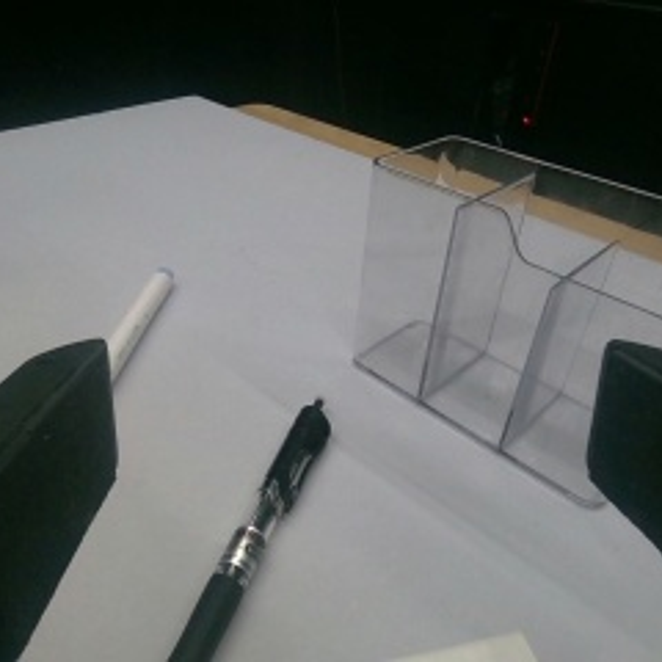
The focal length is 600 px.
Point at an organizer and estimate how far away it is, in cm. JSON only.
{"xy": [605, 257], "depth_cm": 23.2}
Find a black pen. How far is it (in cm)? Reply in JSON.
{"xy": [310, 434], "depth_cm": 24.3}
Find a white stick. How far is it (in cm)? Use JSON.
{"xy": [131, 329], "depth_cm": 29.6}
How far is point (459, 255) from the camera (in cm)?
22.4
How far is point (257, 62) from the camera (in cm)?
139.4
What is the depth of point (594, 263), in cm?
22.4
